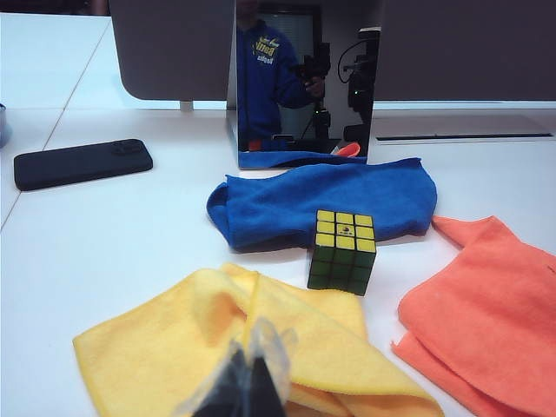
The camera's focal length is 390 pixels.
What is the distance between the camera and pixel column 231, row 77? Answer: 60.2 centimetres
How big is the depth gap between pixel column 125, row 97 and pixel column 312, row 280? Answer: 34.4 centimetres
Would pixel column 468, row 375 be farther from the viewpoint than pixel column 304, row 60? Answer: No
